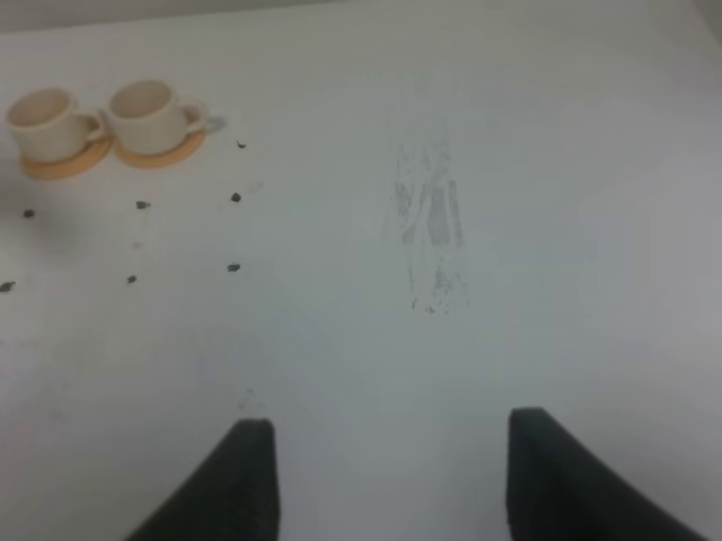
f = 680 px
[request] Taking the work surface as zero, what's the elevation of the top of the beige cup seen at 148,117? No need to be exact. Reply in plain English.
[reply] Its top is 2 inches up.
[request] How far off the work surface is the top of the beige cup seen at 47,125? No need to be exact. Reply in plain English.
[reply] Its top is 2 inches up.
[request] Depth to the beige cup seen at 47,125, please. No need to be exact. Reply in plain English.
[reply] Its depth is about 21 inches.
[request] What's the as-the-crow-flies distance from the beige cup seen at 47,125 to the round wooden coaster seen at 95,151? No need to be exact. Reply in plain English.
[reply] approx 2 inches
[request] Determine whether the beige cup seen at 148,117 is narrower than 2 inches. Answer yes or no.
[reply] No.
